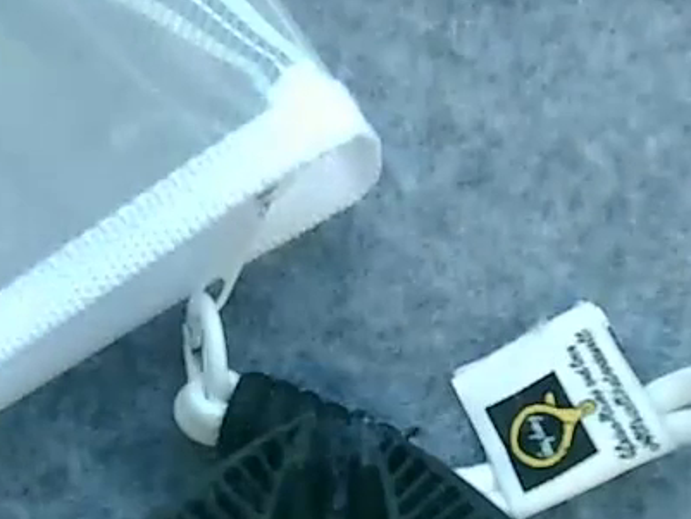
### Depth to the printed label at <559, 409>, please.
approx. 128 mm

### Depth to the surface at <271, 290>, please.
approx. 145 mm

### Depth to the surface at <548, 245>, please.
approx. 139 mm

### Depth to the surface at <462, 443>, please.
approx. 135 mm

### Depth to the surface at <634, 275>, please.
approx. 136 mm

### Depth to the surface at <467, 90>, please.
approx. 147 mm

